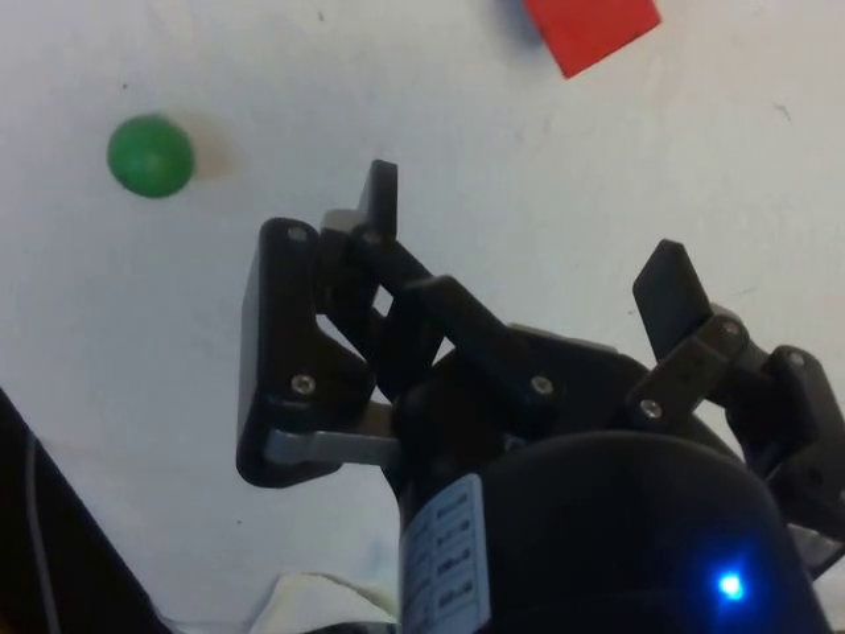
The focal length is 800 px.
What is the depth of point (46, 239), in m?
0.50
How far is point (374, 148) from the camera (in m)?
0.46
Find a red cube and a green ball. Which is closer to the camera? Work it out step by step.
Red cube: pixel (592, 28), depth ≈ 36.6 cm
Green ball: pixel (151, 156), depth ≈ 41.9 cm
Depths: 36.6 < 41.9
Answer: red cube
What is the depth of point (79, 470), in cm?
65.3
